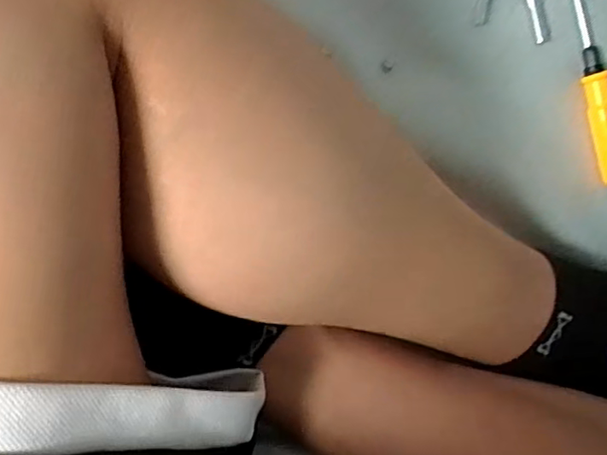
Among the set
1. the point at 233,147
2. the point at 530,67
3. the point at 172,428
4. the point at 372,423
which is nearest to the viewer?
the point at 233,147

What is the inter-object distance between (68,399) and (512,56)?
0.32 meters

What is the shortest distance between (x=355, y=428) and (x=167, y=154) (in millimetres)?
176

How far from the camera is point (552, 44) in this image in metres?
0.38

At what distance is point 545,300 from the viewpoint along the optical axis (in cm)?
32.5

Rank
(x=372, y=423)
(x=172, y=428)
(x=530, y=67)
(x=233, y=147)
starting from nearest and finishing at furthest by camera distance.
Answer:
(x=233, y=147)
(x=172, y=428)
(x=372, y=423)
(x=530, y=67)

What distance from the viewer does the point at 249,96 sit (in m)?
0.20

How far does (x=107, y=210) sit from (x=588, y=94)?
30.5 centimetres

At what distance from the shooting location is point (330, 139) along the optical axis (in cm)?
23.6

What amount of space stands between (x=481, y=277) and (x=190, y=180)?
0.523ft

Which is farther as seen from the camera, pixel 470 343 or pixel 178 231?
pixel 470 343

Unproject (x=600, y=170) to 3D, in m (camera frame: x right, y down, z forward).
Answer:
(0.179, -0.034, 0.377)

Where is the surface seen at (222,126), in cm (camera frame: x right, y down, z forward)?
(-2.8, -3.5, 20.2)

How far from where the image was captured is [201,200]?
21.4 centimetres

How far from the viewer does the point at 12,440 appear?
188 mm

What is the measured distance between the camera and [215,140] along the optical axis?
204 mm

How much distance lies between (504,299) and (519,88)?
0.14m

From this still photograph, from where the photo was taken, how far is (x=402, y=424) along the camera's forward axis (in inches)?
11.73

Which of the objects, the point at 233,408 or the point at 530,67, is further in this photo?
the point at 530,67

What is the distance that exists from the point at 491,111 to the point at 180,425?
26.5cm

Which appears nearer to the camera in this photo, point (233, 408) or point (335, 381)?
point (233, 408)

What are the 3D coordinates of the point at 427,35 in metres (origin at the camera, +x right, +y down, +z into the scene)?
(0.071, -0.111, 0.357)

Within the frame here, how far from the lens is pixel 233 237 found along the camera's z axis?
22.4 cm
